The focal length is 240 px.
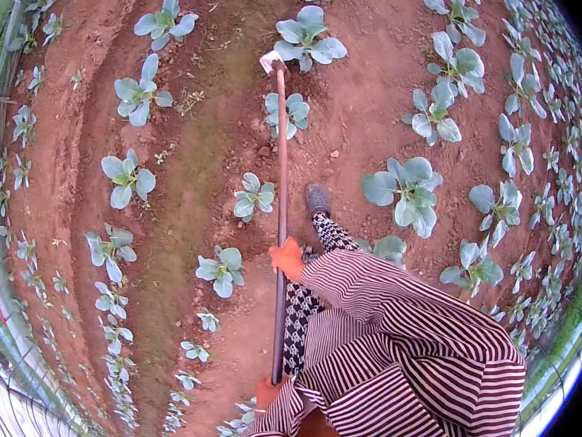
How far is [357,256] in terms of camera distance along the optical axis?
440 mm

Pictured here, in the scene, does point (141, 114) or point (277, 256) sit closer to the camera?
point (277, 256)

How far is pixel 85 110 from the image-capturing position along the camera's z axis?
0.90m

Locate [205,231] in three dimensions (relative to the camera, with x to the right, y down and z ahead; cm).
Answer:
(-45.3, 7.4, 121.0)

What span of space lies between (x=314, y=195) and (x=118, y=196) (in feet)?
3.21

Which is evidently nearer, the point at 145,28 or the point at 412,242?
the point at 145,28

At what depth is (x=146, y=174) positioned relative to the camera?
966 mm

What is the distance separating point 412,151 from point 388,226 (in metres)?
0.39

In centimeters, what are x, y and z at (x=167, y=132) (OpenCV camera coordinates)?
(-60.7, -43.4, 101.2)

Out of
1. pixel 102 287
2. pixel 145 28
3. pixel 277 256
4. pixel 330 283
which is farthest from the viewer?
pixel 102 287

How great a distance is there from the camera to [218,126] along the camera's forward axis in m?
1.06

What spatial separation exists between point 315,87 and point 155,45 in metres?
0.82

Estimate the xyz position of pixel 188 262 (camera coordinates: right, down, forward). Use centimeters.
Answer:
(-56.6, 25.3, 123.0)

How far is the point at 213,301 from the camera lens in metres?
1.23

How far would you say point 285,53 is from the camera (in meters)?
0.79

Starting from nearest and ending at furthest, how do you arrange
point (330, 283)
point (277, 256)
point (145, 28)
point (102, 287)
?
point (330, 283) → point (277, 256) → point (145, 28) → point (102, 287)

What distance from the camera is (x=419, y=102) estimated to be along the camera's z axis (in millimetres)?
890

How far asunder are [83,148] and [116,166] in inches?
17.03

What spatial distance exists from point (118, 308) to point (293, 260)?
1386 millimetres

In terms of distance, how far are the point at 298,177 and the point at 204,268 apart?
62.9 centimetres

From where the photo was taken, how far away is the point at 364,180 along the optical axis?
3.338 feet

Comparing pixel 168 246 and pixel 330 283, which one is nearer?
pixel 330 283

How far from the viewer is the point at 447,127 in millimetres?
852
